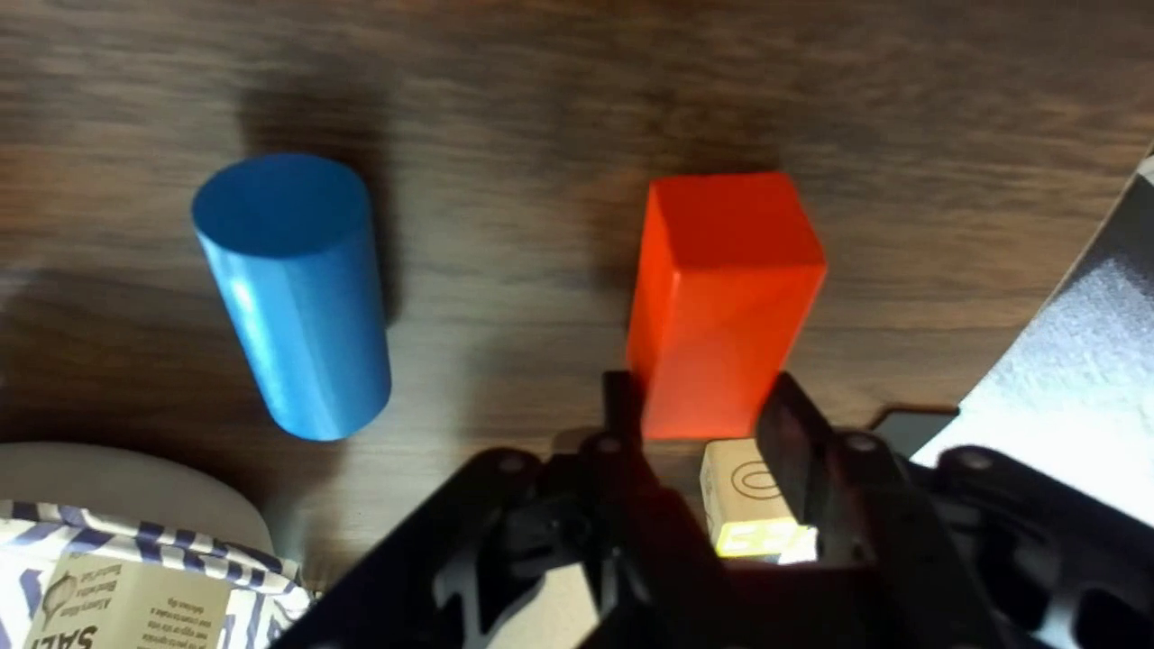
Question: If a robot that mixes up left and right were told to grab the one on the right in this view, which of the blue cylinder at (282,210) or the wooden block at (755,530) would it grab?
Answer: The blue cylinder.

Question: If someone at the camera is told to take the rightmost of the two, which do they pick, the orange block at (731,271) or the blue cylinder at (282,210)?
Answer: The orange block.

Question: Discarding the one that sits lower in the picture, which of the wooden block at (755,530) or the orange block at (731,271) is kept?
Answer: The orange block.

